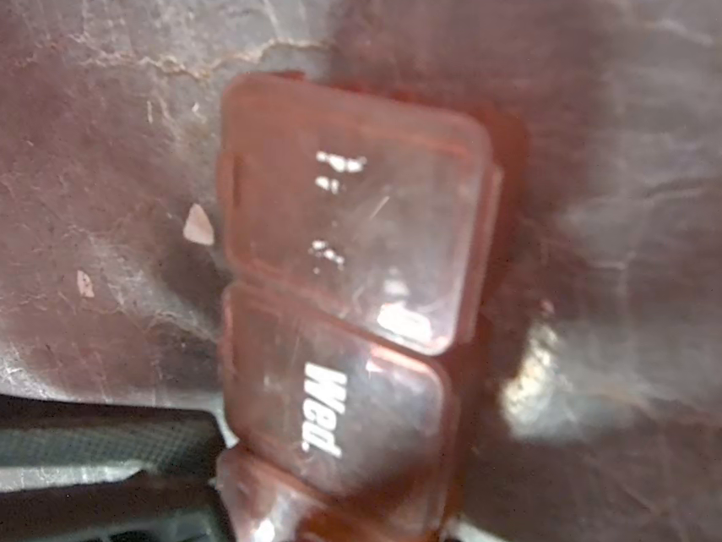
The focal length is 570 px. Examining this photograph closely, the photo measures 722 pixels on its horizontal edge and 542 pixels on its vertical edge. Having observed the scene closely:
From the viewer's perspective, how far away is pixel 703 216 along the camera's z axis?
73 millimetres

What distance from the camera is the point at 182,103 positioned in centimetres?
11.4

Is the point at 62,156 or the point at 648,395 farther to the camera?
the point at 62,156

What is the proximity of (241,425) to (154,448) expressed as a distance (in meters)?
0.022

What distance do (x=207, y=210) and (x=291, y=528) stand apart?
6.0 cm

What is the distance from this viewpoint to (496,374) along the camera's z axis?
9.5 centimetres

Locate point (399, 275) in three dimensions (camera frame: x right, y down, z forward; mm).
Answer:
(5, 0, 72)

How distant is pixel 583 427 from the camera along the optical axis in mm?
90

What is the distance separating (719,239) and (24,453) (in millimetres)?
114

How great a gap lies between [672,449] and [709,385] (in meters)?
0.011

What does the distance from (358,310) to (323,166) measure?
1.8cm

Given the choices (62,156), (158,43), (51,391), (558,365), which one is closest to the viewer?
(558,365)

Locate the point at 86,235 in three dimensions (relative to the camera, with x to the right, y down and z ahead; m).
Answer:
(-0.069, -0.008, 0.143)

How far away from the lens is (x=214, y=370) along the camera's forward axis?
13.2 cm

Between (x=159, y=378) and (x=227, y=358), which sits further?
(x=159, y=378)

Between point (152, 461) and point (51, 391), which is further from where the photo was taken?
point (51, 391)

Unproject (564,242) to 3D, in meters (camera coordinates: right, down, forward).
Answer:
(0.030, -0.004, 0.083)

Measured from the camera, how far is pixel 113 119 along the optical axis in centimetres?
12.6

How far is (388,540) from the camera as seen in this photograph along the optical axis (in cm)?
8.7

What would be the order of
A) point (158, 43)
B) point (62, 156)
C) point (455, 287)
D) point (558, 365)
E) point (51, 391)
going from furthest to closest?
point (51, 391), point (62, 156), point (158, 43), point (558, 365), point (455, 287)

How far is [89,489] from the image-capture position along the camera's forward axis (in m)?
0.089

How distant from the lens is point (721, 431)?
0.080 m
